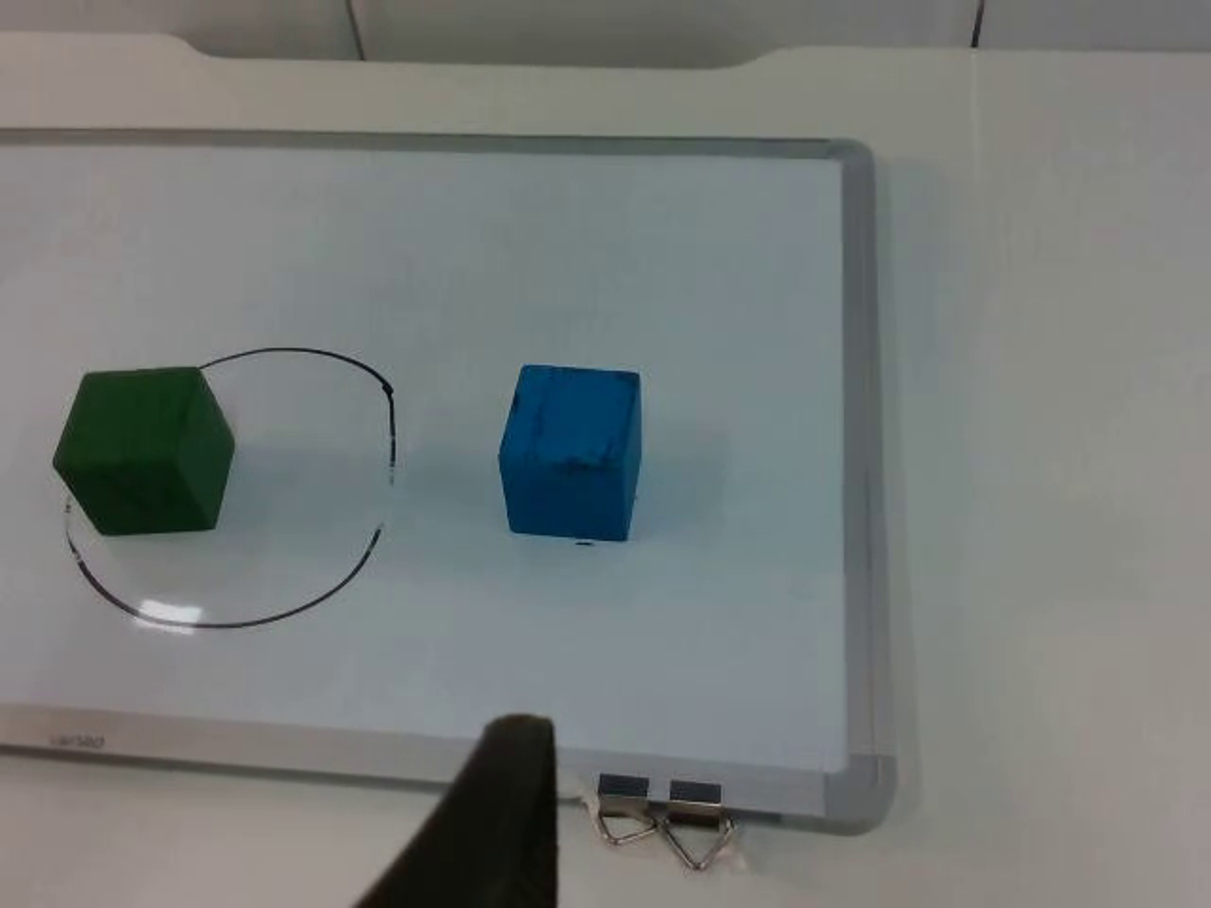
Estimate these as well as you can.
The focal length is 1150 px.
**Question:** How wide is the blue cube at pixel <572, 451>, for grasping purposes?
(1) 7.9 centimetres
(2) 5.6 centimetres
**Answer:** (2) 5.6 centimetres

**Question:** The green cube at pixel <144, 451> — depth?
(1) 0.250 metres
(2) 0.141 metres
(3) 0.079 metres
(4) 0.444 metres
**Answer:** (4) 0.444 metres

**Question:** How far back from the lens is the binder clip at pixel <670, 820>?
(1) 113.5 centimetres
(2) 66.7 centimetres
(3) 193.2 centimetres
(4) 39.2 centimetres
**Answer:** (4) 39.2 centimetres

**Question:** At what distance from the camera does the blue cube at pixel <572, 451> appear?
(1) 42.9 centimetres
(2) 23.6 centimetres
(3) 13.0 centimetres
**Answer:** (1) 42.9 centimetres

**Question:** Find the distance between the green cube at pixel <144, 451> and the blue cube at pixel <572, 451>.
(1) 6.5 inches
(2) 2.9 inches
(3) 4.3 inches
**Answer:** (1) 6.5 inches

